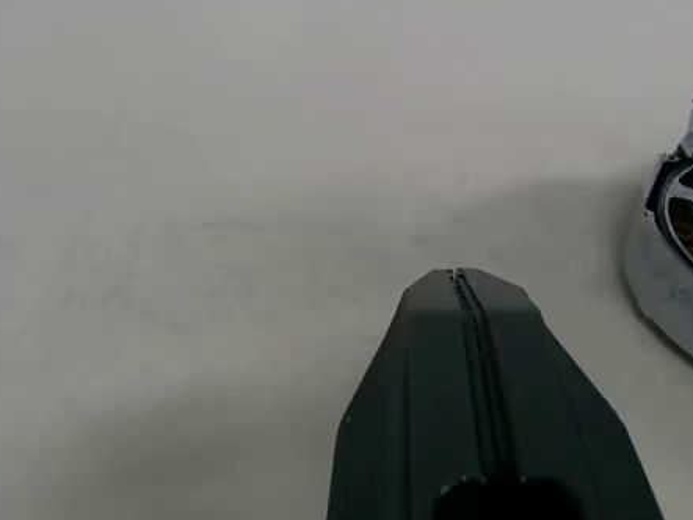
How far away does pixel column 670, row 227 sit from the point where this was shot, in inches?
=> Roughly 6.1 inches.
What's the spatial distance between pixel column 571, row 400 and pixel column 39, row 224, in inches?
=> Roughly 7.9 inches.
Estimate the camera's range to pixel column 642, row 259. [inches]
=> Roughly 6.7 inches.
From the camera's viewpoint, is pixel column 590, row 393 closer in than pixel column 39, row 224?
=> Yes.
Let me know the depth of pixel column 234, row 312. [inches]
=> Roughly 7.4 inches.
